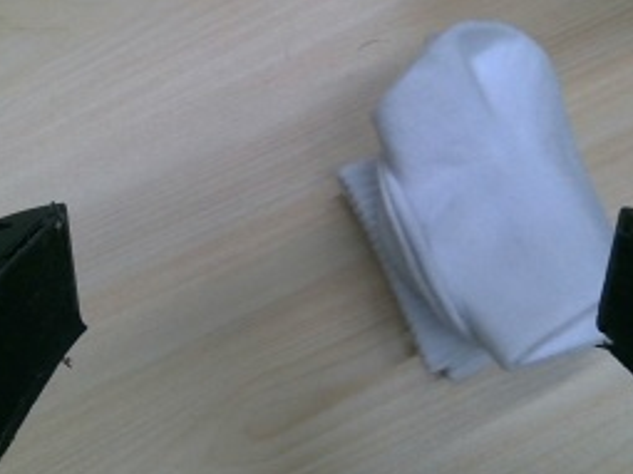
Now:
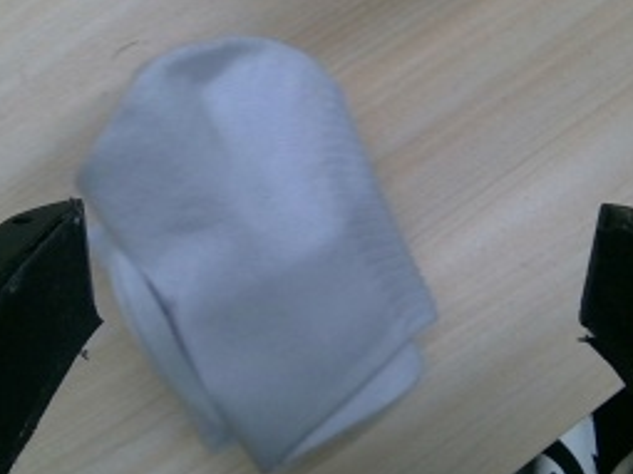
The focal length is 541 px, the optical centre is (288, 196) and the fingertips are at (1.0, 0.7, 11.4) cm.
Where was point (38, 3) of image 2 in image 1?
[305, 2]
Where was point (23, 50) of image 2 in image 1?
[289, 35]
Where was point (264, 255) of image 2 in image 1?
[506, 194]
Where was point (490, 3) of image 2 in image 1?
out of view
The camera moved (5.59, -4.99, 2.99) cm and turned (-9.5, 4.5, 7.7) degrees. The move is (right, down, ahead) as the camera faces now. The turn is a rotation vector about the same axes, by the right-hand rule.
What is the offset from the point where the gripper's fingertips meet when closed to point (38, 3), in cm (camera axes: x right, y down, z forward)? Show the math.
Match in image 1: (305, 2)
Lens distortion: small
Without the rotation = (305, 2) rotated by (9.5, -4.5, -7.7) degrees = (228, -105)
Shift in x = 228 − 38 = 190 px
Pixels from centre = 228 − 288 = -60 px
Depth = (focal length × move right − pixels from centre × move ahead) ÷ shift = (541 × 5.59 − (-60) × 2.99) ÷ 190 = (3024.19 − (-179.4)) ÷ 190 = 3203.59 ÷ 190 = 16.9 cm
Right of the camera = (x − centre x) × depth ÷ focal length = (38 − 288) × 16.9 ÷ 541 = -7.8 cm
Down from the camera = (y − centre y) × depth ÷ focal length = (3 − 196) × 16.9 ÷ 541 = -6.0 cm
From the fingertips = (right, down, depth) − fingertips = (-7.8, -6.0, 16.9) − (1.0, 0.7, 11.4) = (-8.8, -6.7, 5.5) cm
Between the fingers? no
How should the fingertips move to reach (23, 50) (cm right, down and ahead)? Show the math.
Match in image 1: (289, 35)
Lens distortion: small
Without the rotation = (289, 35) rotated by (9.5, -4.5, -7.7) degrees = (216, -65)
Shift in x = 216 − 23 = 193 px
Pixels from centre = 216 − 288 = -72 px
Depth = (focal length × move right − pixels from centre × move ahead) ÷ shift = (541 × 5.59 − (-72) × 2.99) ÷ 193 = (3024.19 − (-215.28)) ÷ 193 = 3239.47 ÷ 193 = 16.8 cm
Right of the camera = (x − centre x) × depth ÷ focal length = (23 − 288) × 16.8 ÷ 541 = -8.2 cm
Down from the camera = (y − centre y) × depth ÷ focal length = (50 − 196) × 16.8 ÷ 541 = -4.5 cm
From the fingertips = (right, down, depth) − fingertips = (-8.2, -4.5, 16.8) − (1.0, 0.7, 11.4) = (-9.2, -5.2, 5.4) cm
Between the fingers? no
